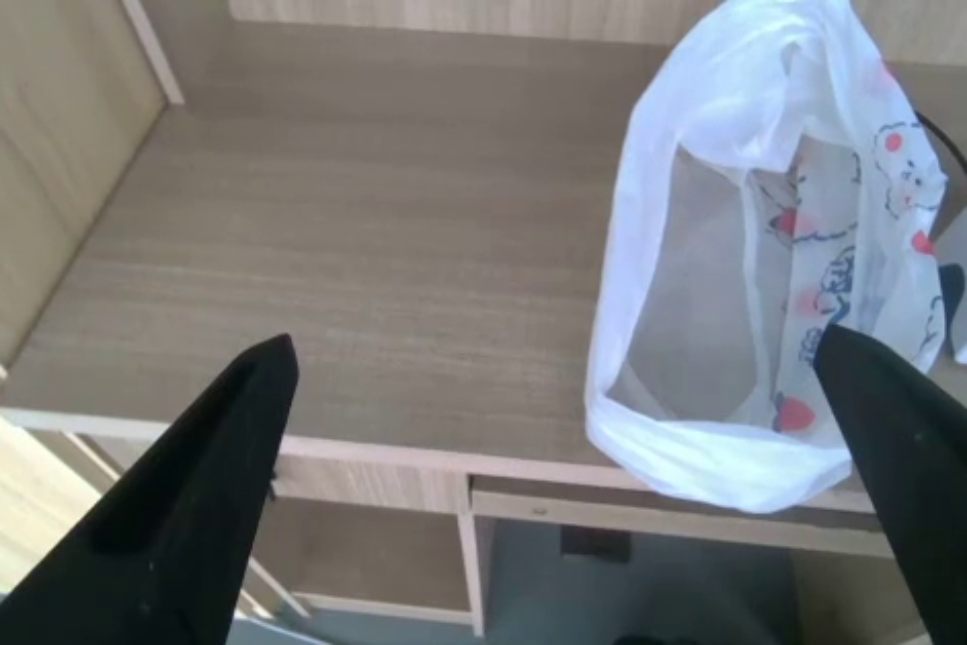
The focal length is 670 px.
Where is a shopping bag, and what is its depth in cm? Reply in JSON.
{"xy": [760, 245], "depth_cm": 51.2}
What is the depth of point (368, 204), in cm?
53.8
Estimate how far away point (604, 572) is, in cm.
108.8
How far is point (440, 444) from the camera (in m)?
0.42
